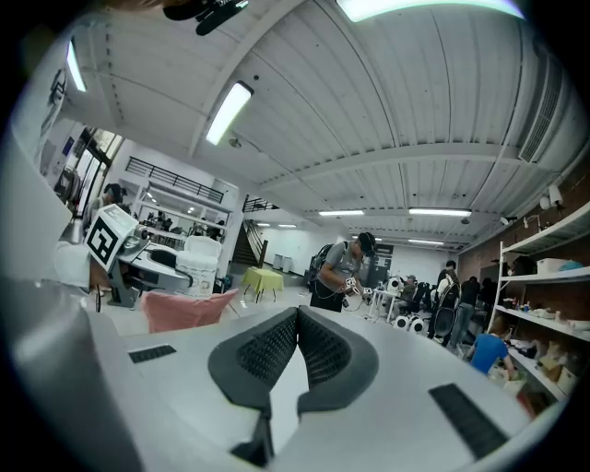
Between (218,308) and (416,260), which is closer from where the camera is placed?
(218,308)

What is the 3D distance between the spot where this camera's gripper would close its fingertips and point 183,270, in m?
0.207

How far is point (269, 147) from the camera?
2.322 metres

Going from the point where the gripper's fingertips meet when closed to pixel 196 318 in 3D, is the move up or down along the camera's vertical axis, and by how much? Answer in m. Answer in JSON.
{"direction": "down", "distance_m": 0.487}

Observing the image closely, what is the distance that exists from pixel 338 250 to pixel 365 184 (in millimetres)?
2068

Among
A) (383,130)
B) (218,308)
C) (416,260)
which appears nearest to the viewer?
(218,308)

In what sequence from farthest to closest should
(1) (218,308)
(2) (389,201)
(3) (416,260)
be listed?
(3) (416,260), (2) (389,201), (1) (218,308)

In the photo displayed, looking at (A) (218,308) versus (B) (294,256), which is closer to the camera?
(A) (218,308)

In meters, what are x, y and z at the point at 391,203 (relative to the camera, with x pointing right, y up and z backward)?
(2.361, 0.893, -3.128)

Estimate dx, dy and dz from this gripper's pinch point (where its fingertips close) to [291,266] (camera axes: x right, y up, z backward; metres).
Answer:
(-0.295, -1.169, -5.711)

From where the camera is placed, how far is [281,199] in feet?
15.321

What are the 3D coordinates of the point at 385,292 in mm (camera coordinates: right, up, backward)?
(2372, -1492, -3306)

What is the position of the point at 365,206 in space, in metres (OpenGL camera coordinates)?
(1.946, 0.912, -3.795)

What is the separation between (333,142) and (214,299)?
8.076 feet

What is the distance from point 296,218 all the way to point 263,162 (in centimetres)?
294.6

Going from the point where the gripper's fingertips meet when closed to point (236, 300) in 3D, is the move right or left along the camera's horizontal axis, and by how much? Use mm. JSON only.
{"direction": "left", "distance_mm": 1406}

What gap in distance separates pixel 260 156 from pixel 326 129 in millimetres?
1159

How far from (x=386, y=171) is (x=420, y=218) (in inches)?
92.19

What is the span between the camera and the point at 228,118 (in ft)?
4.253

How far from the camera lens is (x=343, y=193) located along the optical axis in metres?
3.377

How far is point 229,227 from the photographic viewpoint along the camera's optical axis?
3.479m

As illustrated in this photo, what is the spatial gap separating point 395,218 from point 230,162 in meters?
5.014

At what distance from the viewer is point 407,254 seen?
16.121ft

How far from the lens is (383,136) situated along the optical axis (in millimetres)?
1496

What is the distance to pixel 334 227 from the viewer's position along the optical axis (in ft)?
17.089

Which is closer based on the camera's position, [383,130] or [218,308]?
[218,308]

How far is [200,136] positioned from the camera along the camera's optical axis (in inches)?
82.84
